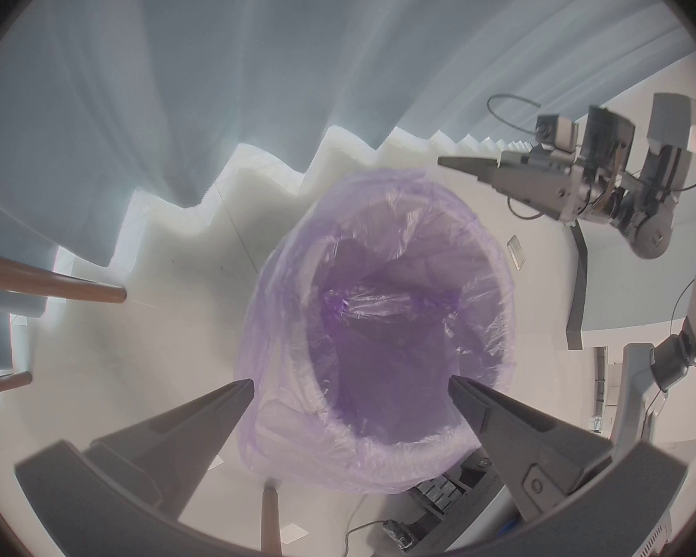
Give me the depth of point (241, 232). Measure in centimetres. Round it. 34
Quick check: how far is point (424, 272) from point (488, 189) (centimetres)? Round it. 73
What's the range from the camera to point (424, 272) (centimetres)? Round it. 24
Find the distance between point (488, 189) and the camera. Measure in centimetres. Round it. 69
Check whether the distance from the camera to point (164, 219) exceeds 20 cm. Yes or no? Yes.
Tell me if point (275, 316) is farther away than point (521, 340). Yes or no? No.
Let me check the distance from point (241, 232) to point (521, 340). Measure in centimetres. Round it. 86
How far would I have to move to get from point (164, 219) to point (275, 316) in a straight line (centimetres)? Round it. 36
